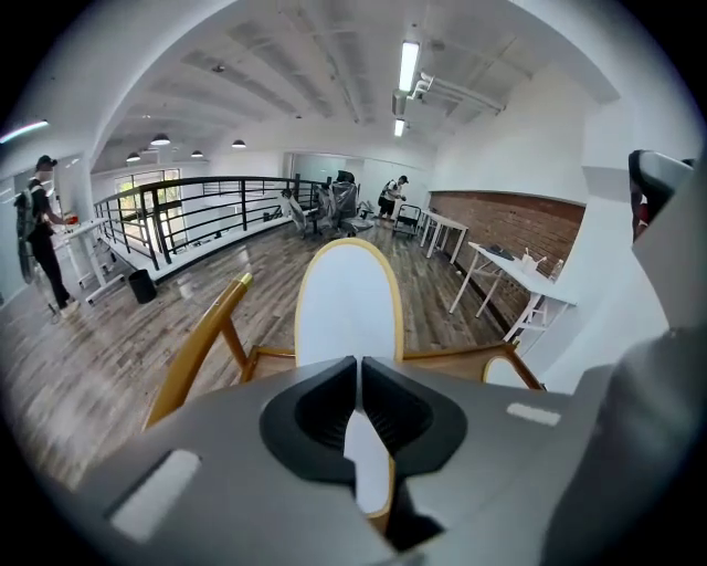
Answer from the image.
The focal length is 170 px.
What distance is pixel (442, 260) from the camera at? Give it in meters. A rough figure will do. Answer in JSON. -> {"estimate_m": 3.09}
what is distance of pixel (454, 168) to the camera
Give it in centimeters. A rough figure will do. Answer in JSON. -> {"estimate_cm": 305}
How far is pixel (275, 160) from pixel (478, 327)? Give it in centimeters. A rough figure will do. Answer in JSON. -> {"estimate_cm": 660}
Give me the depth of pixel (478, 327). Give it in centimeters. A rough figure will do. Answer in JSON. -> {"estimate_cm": 145}
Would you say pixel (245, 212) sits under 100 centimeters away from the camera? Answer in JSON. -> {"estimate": false}
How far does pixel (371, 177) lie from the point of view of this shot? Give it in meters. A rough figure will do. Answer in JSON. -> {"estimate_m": 4.84}
